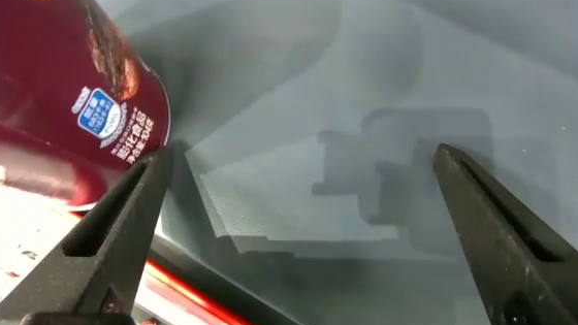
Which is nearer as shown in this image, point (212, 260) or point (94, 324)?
point (94, 324)

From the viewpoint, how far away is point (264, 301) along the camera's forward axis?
0.403 feet

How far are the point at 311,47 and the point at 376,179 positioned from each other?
6.1 cm

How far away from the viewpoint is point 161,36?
5.74 inches

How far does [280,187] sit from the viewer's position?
13.0 cm

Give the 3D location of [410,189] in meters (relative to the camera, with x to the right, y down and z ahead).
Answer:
(0.046, 0.010, 0.131)

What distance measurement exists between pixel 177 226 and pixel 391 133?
9.1 centimetres

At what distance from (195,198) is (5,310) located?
0.070 m

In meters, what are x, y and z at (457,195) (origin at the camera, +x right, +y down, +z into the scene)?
(0.054, 0.011, 0.111)

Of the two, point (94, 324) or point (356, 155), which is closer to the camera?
point (94, 324)

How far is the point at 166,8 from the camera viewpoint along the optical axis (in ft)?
0.490

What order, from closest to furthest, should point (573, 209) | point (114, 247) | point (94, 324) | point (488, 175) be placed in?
point (94, 324), point (114, 247), point (488, 175), point (573, 209)

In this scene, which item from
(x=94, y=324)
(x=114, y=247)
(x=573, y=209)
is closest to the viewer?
(x=94, y=324)

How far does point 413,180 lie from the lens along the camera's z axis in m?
0.132

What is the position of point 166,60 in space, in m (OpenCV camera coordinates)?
(-0.051, -0.043, 0.143)

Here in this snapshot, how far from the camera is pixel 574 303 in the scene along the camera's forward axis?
69mm

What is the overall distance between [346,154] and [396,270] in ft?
0.152

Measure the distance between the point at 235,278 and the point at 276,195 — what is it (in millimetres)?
34

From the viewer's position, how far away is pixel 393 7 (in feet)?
0.496

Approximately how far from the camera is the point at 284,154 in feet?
0.437

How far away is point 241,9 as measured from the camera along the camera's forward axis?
5.90 inches

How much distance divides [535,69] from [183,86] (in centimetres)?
14.5

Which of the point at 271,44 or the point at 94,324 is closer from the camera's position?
the point at 94,324
